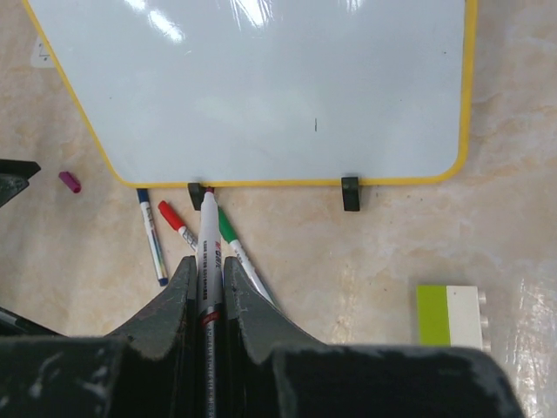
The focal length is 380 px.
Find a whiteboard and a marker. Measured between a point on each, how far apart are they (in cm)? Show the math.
Whiteboard: at (236, 91), depth ~ 31.1 cm
Marker: at (144, 198), depth ~ 44.1 cm
Gap in the image plane ~ 13.3 cm
Depth gap = 44.1 - 31.1 = 13.0 cm
Total distance = sqrt(gap in the image plane**2 + depth gap**2) = sqrt(13.3**2 + 13.0**2) = 18.6 cm
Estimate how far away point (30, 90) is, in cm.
60.3
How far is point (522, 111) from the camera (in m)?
0.285
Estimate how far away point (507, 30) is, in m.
0.298
